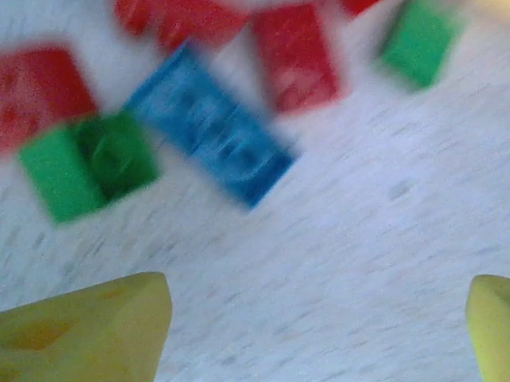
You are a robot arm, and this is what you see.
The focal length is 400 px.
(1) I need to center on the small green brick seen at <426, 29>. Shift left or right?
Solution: right
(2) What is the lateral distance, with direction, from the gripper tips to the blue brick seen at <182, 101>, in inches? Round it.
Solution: left 2 inches
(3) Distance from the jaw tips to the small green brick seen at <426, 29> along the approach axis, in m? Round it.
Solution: approximately 0.14 metres
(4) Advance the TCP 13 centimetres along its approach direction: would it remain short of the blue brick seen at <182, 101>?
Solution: no
